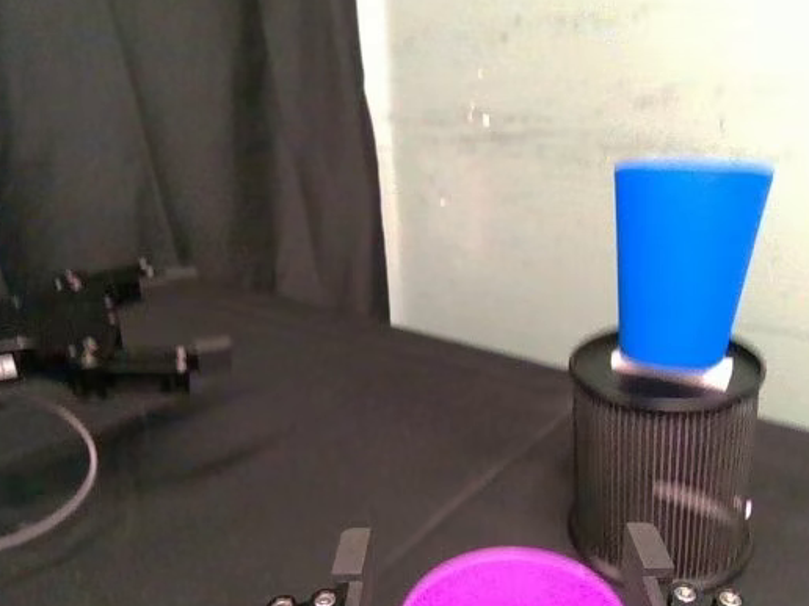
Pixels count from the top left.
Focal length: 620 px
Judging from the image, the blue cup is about 82 mm long.
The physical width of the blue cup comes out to 50 mm.
